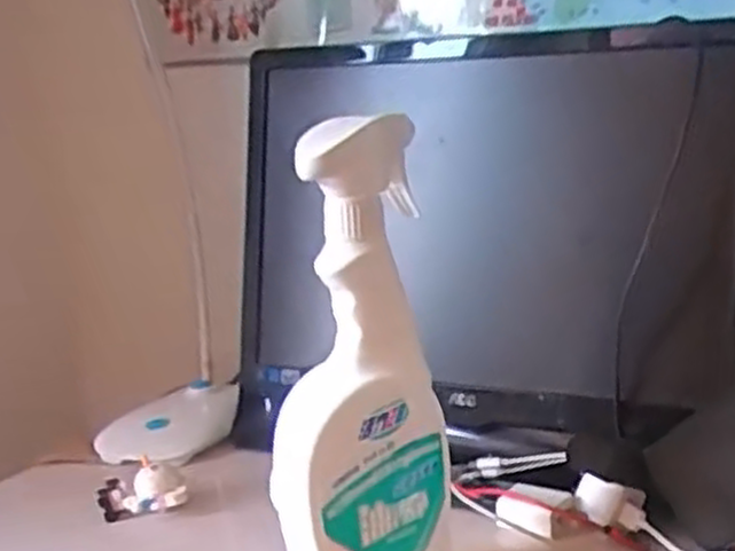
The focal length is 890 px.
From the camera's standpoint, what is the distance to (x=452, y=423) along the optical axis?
26.74 inches

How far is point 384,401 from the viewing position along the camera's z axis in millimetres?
470

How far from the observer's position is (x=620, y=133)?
0.627 metres

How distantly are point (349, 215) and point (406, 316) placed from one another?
0.059 meters

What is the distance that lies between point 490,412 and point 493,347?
0.064 m

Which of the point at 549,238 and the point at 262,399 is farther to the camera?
the point at 262,399

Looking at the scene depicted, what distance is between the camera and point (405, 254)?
736 millimetres

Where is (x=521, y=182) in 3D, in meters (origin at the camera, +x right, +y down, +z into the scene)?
(0.119, -0.072, 0.684)

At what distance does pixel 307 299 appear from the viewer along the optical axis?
0.754 meters

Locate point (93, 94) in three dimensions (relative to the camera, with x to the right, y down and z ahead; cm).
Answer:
(-23.3, -15.6, 83.3)

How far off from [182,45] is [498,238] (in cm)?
32.6

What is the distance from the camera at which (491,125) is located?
67.5 cm

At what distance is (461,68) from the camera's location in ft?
2.179

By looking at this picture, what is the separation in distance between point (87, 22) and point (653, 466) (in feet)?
1.797

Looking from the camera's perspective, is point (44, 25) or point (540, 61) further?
point (44, 25)

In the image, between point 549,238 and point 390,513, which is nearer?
point 390,513

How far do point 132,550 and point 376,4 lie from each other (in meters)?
0.466

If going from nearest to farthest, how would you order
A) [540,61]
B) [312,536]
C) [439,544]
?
[312,536], [439,544], [540,61]

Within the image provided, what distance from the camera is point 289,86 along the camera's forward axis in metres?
0.732

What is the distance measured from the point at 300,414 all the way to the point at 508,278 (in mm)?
285

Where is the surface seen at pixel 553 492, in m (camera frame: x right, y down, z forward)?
(0.127, 0.149, 0.594)

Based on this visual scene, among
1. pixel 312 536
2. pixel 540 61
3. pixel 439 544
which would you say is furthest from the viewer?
pixel 540 61

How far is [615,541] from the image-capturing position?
0.549 meters
